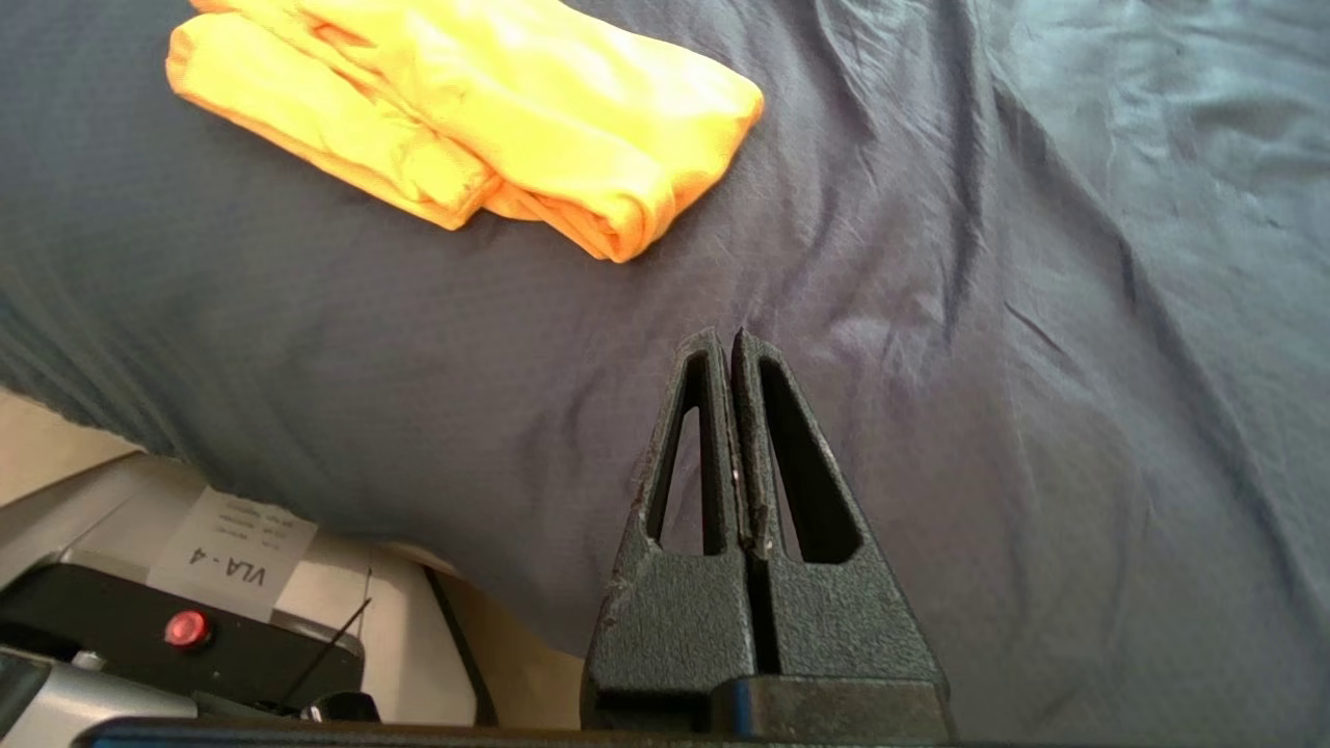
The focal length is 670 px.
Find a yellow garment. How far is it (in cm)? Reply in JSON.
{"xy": [496, 105], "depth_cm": 28.4}
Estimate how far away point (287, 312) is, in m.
0.298
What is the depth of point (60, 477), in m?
0.515
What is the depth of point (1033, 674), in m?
0.254
